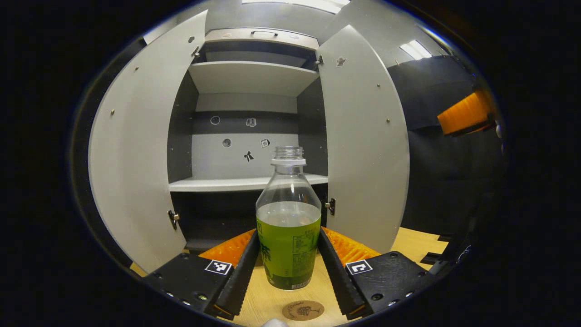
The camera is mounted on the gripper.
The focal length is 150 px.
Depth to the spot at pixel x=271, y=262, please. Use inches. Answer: 4 inches
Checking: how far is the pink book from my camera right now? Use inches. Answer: I can't answer that: there isn't a pink book in the photo.
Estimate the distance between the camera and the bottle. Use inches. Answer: 4 inches
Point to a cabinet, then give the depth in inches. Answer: x=247, y=184, 14 inches
